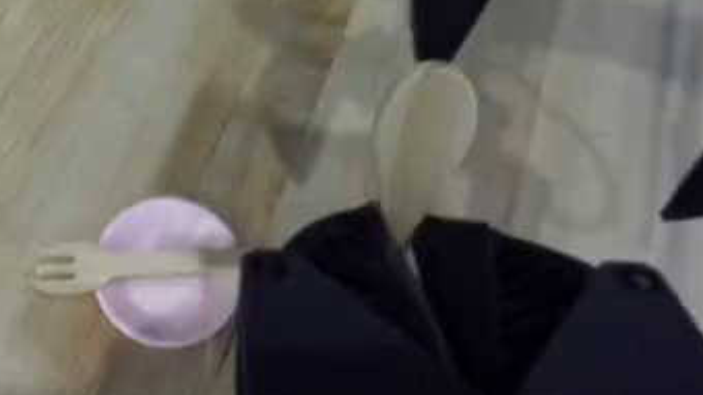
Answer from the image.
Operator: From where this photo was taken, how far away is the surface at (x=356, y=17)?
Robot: 0.499 meters.
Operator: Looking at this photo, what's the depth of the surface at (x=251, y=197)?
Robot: 0.426 meters.
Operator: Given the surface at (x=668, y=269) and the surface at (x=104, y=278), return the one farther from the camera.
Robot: The surface at (x=668, y=269).
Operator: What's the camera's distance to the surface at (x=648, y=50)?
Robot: 0.572 meters.
